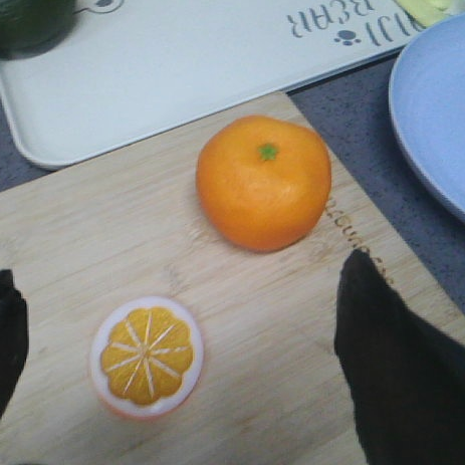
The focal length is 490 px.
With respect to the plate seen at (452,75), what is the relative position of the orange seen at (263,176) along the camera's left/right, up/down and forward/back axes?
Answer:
0.16 meters left, 0.08 meters down and 0.12 meters back
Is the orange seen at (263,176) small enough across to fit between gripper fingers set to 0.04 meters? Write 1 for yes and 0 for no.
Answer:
0
